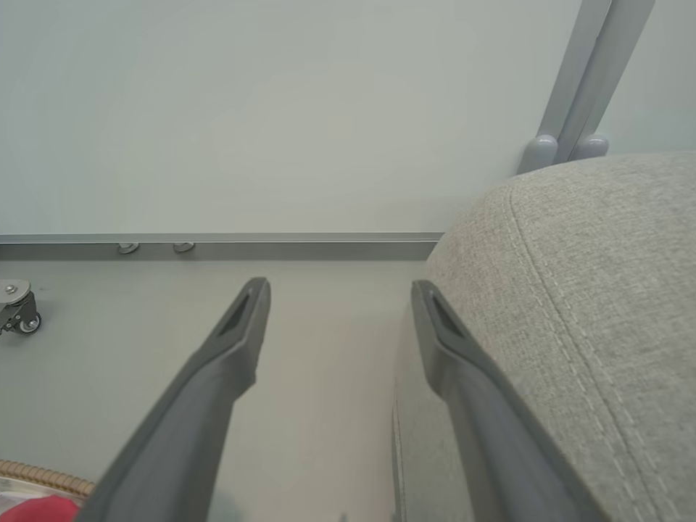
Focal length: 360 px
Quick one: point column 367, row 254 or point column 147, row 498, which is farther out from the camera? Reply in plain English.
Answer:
Point column 367, row 254 is more distant.
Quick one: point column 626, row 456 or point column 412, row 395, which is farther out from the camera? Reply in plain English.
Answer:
Point column 412, row 395 is more distant.
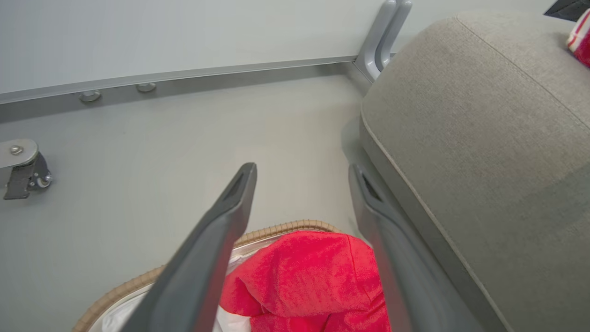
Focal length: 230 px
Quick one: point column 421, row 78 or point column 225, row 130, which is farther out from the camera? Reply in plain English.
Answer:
Point column 225, row 130 is more distant.
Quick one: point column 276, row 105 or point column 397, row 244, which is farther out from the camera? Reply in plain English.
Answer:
Point column 276, row 105 is more distant.
